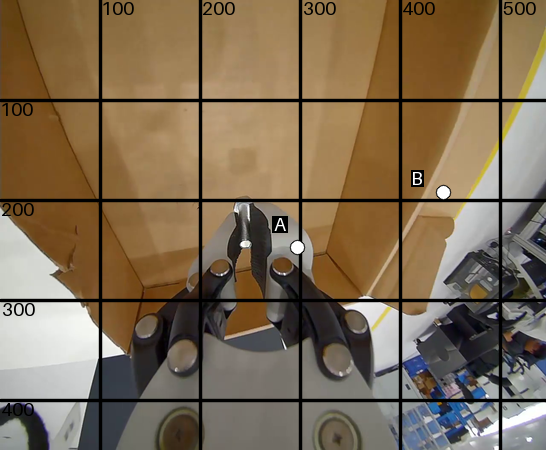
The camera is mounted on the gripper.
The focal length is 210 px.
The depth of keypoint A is 4 inches.
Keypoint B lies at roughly 11 inches from the camera.
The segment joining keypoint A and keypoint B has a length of 13 inches.
